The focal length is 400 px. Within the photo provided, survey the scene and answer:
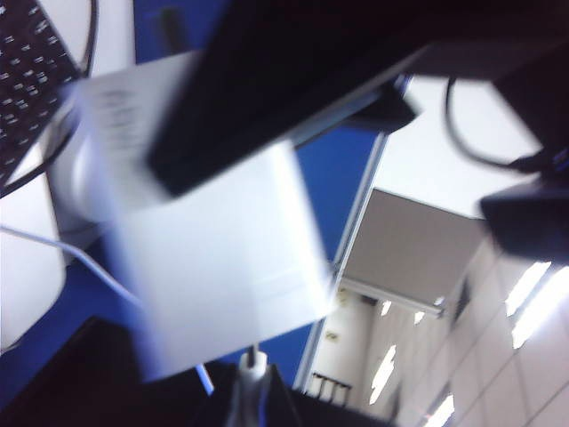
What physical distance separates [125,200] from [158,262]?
15 mm

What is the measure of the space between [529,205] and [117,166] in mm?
119

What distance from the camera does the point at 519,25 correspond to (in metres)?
0.077

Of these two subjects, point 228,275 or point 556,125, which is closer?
point 228,275

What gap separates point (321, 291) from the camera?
3.74 inches

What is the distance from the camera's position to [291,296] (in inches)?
3.65

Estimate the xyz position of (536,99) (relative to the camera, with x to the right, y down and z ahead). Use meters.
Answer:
(0.084, -0.039, 0.139)

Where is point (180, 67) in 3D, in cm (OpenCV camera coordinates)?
(-2.4, -3.1, 8.8)

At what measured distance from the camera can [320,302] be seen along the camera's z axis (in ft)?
0.311

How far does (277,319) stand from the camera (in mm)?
92

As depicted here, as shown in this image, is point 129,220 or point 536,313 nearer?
point 129,220

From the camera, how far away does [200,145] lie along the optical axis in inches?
3.20

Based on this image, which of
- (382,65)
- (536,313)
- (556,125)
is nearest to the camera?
(382,65)

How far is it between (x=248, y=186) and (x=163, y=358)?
42mm

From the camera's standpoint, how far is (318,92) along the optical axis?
0.078 m

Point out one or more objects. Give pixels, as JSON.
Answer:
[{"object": "Type-C charging cable", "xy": [249, 373]}]

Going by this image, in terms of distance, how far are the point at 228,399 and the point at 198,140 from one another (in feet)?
0.173

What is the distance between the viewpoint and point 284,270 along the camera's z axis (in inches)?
3.63
